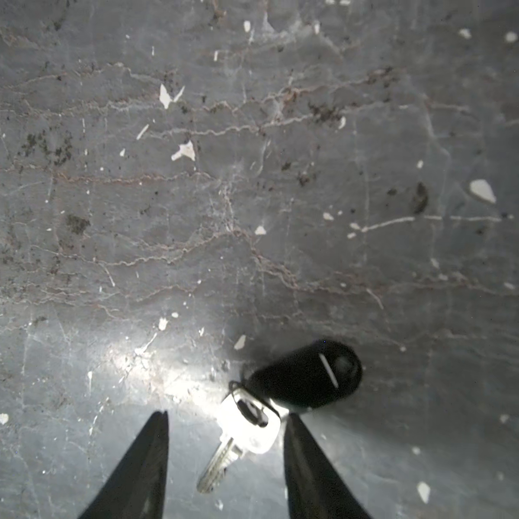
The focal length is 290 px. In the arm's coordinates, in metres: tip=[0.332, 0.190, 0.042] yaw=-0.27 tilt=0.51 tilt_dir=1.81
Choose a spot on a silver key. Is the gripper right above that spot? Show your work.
Silver key: at (244, 435)
Going straight down, the gripper lands at: (241, 383)
Error right in the picture: about 0.001 m
Error up in the picture: about -0.022 m
Picture right, in the arm's axes = (cos(yaw), sin(yaw)) = (cos(-0.27), sin(-0.27)) = (0.964, -0.267)
Picture up, in the arm's axes = (-sin(yaw), cos(yaw)) = (0.267, 0.964)
Move = error right * picture right + error up * picture up = 0.001 * (0.964, -0.267) + (-0.022) * (0.267, 0.964) = (-0.005, -0.021) m
Goal = tip + move = (0.332, 0.190) + (-0.005, -0.021) = (0.327, 0.169) m
Length of the move = sqrt((-0.005)^2 + (-0.021)^2) = 0.022 m
Lined up (within 0.02 m)? 0.022 >= 0.02, so no
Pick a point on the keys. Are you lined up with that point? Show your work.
Keys: at (305, 378)
Going straight down, the gripper lands at: (241, 383)
Error right in the picture: about 0.026 m
Error up in the picture: about 0.005 m
Picture right, in the arm's axes = (cos(yaw), sin(yaw)) = (cos(-0.27), sin(-0.27)) = (0.964, -0.267)
Picture up, in the arm's axes = (-sin(yaw), cos(yaw)) = (0.267, 0.964)
Move = error right * picture right + error up * picture up = 0.026 * (0.964, -0.267) + 0.005 * (0.267, 0.964) = (0.026, -0.002) m
Goal = tip + move = (0.332, 0.190) + (0.026, -0.002) = (0.358, 0.188) m
Length of the move = sqrt(0.026^2 + (-0.002)^2) = 0.026 m
Lined up (within 0.02 m)? 0.026 >= 0.02, so no
